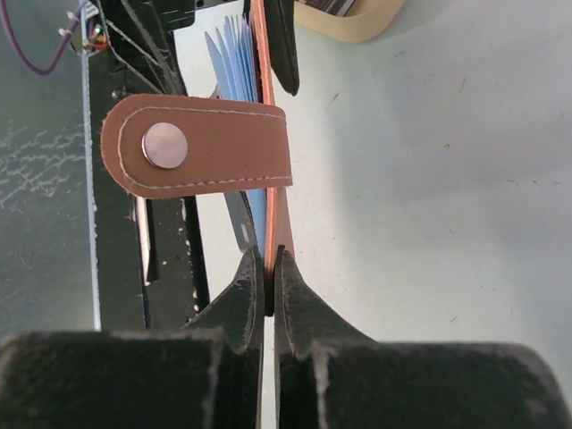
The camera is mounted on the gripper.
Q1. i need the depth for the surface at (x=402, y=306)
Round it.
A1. Approximately 32 cm

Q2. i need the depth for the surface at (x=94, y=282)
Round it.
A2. Approximately 42 cm

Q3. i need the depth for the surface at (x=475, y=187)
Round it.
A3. Approximately 32 cm

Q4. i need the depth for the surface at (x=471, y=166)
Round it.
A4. Approximately 33 cm

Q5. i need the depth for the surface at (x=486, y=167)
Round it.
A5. Approximately 32 cm

